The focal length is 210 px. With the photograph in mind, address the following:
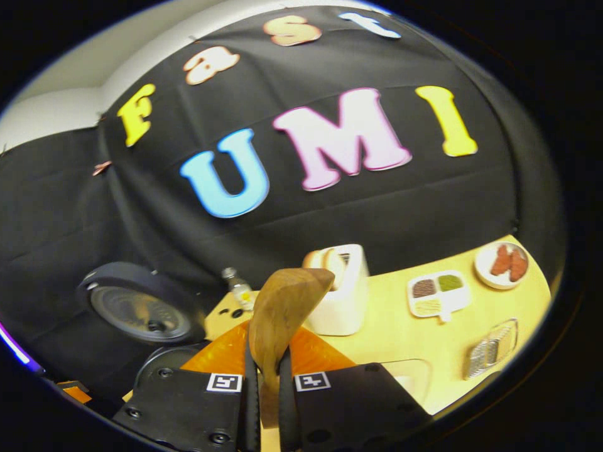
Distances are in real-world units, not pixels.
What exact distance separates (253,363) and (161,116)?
95.9cm

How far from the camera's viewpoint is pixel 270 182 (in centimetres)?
62.7

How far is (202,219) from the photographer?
74.7cm

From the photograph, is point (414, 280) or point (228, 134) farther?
point (228, 134)

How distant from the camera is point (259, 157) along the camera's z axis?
599 millimetres

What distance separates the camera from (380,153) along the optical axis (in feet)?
1.80

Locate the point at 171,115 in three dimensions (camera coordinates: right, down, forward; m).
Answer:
(-0.502, -0.531, 0.574)

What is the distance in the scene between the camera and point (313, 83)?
48.9 centimetres

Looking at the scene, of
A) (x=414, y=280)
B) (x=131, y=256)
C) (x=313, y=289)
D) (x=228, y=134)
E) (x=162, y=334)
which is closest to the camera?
(x=313, y=289)

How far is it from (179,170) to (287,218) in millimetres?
482

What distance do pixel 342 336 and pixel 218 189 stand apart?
64.2cm

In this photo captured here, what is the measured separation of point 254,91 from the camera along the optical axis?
1.688 ft

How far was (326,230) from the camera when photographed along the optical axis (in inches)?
25.94

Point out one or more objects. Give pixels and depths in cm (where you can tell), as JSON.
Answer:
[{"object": "divided dish", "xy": [436, 293]}, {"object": "holder", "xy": [342, 295], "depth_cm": 35.4}, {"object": "spoon", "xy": [282, 307], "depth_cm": 8.8}, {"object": "yellow table", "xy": [414, 339], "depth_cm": 31.0}, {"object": "clear container", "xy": [408, 376]}, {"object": "small bottle", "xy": [238, 290], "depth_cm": 55.8}]

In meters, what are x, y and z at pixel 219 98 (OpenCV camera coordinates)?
(-0.262, -0.523, 0.534)

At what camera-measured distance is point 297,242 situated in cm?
68.8

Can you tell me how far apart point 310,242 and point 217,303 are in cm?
61.4

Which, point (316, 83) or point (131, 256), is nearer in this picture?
point (316, 83)
